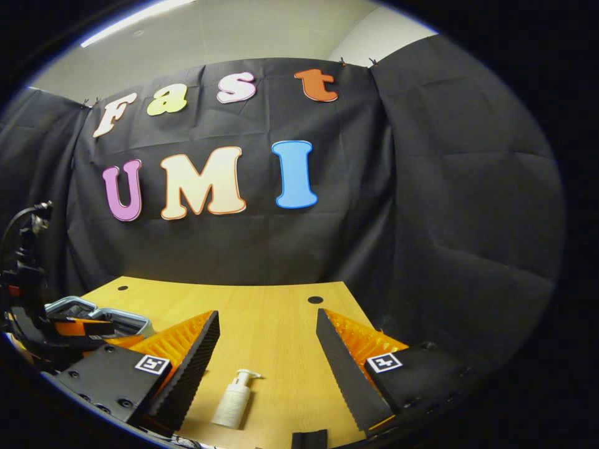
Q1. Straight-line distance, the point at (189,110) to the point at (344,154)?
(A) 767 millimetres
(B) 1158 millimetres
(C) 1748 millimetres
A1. A

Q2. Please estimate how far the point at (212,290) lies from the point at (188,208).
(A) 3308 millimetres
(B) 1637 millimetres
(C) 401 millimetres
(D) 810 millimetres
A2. C

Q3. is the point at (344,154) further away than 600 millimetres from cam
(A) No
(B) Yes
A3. B

